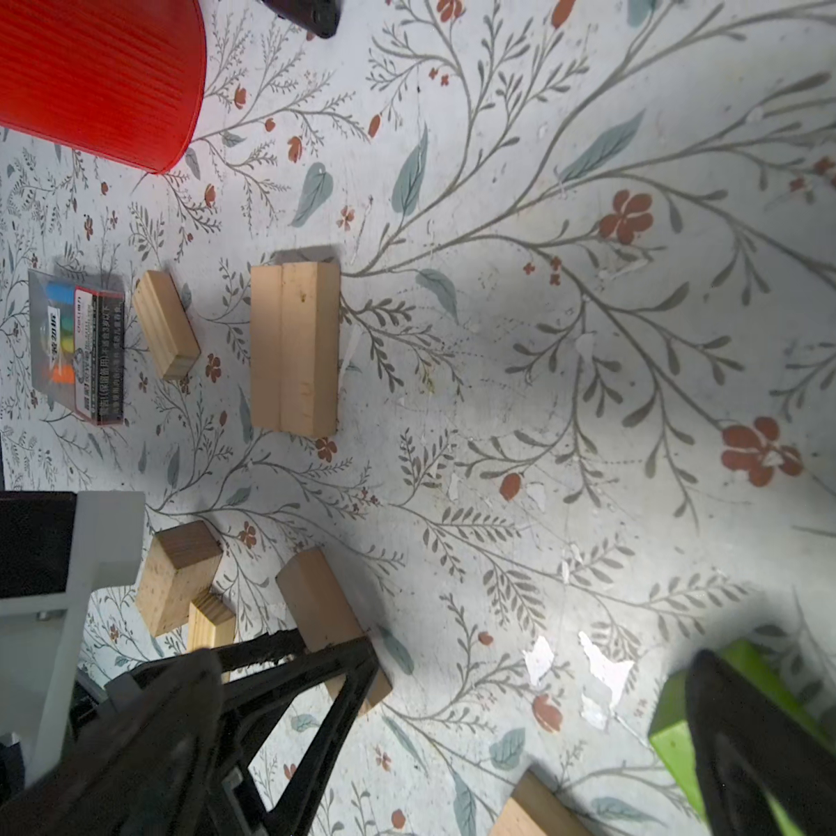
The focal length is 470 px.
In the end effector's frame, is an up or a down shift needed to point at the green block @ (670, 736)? down
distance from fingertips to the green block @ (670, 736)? 71 mm
